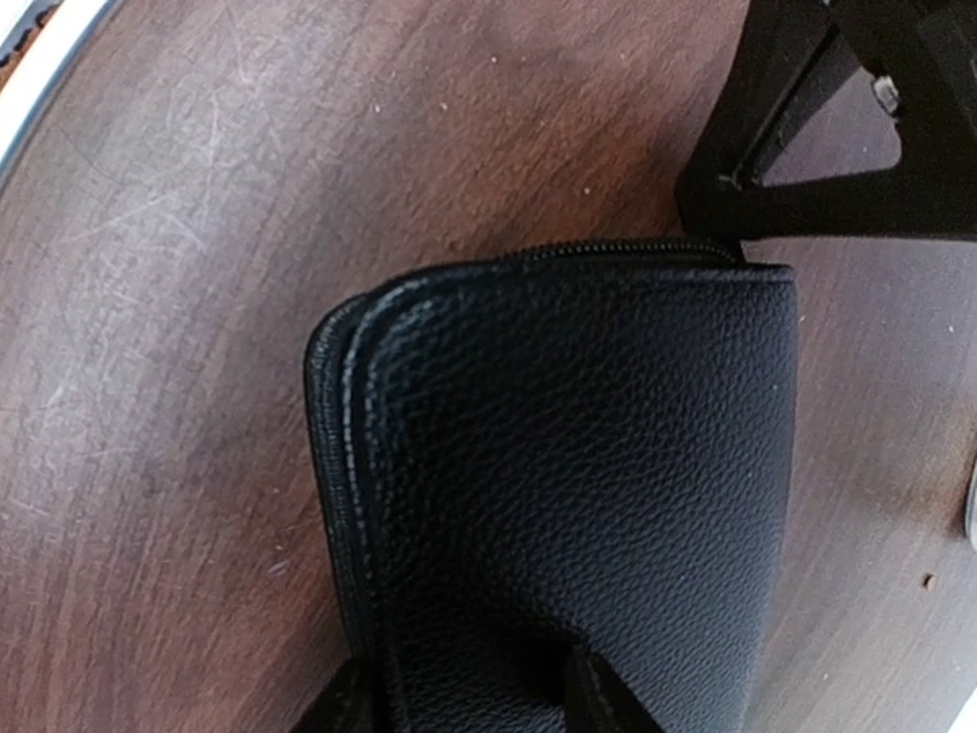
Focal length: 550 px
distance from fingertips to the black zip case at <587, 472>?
approx. 0.045 meters
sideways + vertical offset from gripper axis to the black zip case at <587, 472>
0.018 meters right / 0.040 meters up
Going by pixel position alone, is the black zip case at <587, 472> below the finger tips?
no
